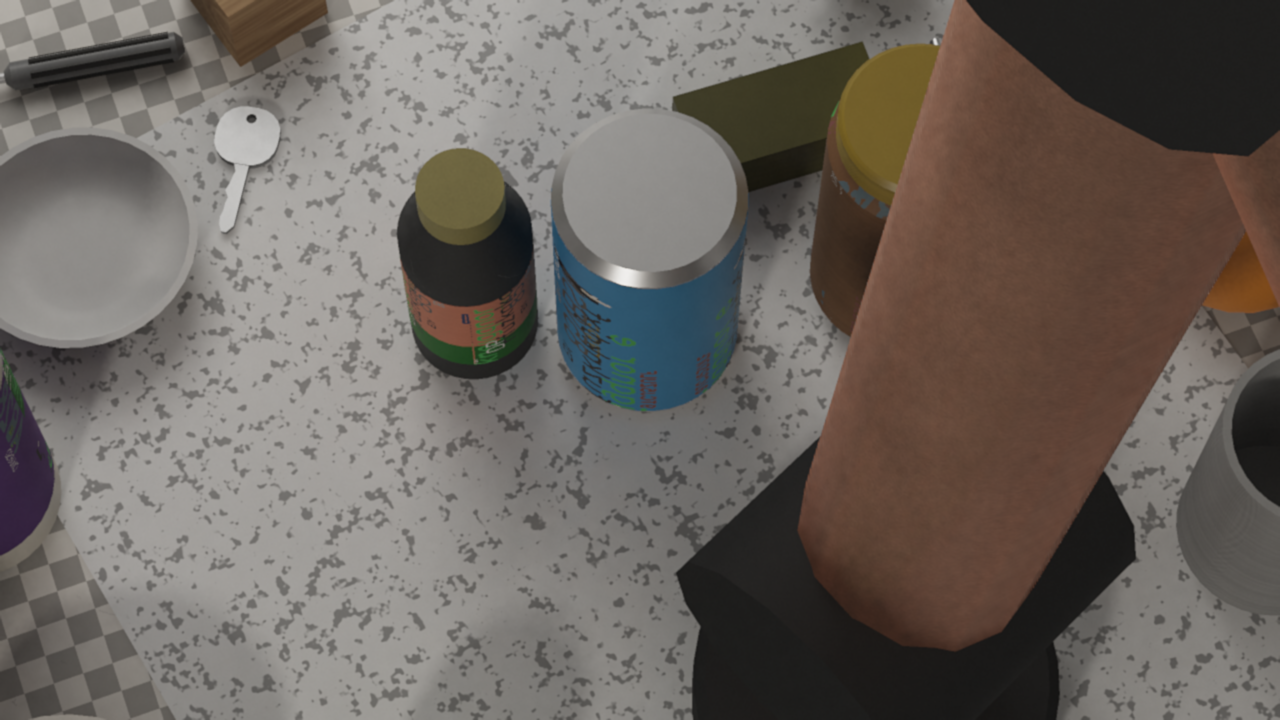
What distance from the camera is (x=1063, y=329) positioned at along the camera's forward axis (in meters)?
0.664

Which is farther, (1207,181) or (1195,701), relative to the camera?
(1195,701)

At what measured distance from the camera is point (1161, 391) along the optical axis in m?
1.152

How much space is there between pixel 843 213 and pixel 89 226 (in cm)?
29.1

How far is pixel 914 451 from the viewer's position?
2.519 feet

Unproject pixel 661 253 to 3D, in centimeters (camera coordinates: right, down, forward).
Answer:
(0.7, -3.5, 103.8)

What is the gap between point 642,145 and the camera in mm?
1053

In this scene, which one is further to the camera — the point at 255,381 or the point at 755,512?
the point at 255,381

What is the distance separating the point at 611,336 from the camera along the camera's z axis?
42.67 inches

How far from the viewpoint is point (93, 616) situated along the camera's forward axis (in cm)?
111.8

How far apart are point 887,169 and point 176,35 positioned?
307 millimetres

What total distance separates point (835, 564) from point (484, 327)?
25.5 centimetres

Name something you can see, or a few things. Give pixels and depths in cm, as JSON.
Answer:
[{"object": "screwdriver", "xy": [93, 61], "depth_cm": 118.8}, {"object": "can", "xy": [648, 257], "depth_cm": 103.8}]

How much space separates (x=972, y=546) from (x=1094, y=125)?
26.0 cm

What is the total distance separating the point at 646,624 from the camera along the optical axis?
111.8cm

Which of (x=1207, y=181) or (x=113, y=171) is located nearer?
(x=1207, y=181)

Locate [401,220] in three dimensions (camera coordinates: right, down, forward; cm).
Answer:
(-8.2, -4.8, 108.5)

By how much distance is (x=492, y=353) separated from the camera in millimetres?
1132
